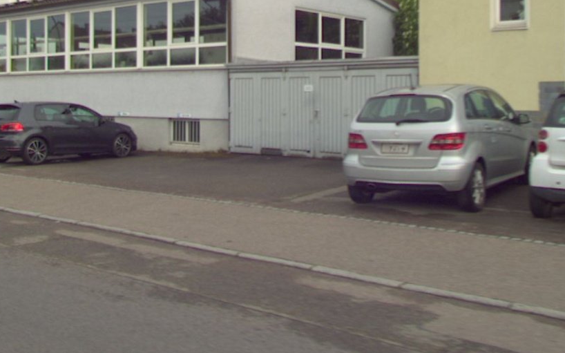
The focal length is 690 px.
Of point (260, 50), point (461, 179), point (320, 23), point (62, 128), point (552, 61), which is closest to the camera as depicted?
point (461, 179)

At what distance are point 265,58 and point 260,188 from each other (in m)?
6.96

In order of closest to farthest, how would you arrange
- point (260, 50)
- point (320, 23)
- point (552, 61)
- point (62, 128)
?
point (552, 61), point (62, 128), point (260, 50), point (320, 23)

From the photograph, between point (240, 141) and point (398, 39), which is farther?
point (398, 39)

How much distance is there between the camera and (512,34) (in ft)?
41.0

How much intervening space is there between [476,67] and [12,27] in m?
16.7

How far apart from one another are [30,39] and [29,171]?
47.4ft

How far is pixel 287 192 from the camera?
36.5 ft

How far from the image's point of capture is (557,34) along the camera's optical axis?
1209cm

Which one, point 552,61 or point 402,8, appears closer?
point 552,61

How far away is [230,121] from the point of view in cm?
1687

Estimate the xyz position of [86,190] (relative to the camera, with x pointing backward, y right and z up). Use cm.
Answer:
(-1180, -339, -24)

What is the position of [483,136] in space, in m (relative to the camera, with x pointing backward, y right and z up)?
(-8.62, 2.44, 0.49)

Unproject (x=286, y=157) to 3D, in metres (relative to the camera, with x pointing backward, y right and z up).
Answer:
(-15.93, 0.09, 0.43)

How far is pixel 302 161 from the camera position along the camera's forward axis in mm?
15502

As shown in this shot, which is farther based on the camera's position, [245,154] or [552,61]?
[245,154]

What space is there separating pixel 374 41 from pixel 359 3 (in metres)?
1.46

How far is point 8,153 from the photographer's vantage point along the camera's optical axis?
15.3m

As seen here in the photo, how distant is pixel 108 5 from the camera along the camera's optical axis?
19592 millimetres

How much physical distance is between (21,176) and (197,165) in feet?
12.9

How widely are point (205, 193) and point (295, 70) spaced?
5.24 meters

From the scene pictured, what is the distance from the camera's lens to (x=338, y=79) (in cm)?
1495

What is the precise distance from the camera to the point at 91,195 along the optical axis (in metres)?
11.3
